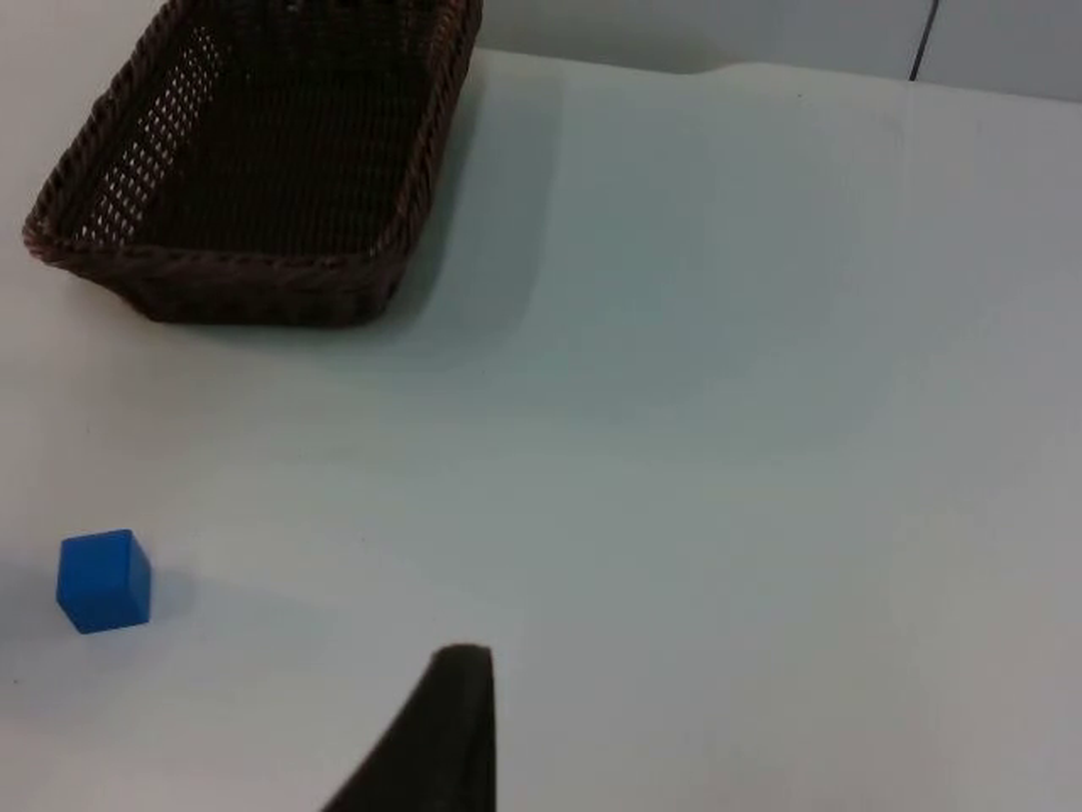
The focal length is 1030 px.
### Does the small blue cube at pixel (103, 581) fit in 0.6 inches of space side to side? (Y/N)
N

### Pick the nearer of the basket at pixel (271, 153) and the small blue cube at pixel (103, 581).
the small blue cube

